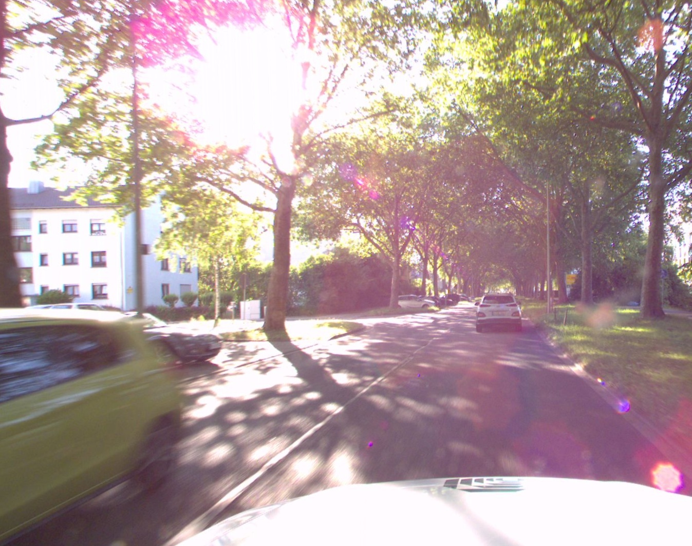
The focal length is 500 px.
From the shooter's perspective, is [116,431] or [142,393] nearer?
[116,431]

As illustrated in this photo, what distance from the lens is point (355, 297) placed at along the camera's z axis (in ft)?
166

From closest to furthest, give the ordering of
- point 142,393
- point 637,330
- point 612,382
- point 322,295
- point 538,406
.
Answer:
point 142,393, point 538,406, point 612,382, point 637,330, point 322,295

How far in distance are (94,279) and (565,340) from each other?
47.3m

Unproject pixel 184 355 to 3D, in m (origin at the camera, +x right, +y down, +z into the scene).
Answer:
(-1.33, 0.72, 4.91)

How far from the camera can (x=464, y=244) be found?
7483 cm

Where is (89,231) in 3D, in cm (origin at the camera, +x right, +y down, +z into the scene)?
(-2133, -348, 5164)

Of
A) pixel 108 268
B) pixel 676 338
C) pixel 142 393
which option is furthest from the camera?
pixel 108 268

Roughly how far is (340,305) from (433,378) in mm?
38370

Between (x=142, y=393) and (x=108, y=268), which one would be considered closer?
(x=142, y=393)

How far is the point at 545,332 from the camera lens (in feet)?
52.1

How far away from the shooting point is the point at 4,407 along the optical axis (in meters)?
3.27

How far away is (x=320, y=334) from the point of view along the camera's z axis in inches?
741

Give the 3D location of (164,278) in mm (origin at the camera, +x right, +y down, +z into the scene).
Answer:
(-17062, 632, 56792)

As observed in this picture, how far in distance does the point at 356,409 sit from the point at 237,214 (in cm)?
2090

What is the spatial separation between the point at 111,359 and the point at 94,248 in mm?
51083

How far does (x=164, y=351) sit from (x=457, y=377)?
5185 mm

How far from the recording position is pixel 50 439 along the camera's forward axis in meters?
3.53

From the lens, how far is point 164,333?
4.90 m

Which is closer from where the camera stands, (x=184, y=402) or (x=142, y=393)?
(x=142, y=393)

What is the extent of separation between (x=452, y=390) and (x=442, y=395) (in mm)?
401

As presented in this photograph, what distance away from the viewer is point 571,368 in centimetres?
890

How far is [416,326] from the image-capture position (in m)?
23.2
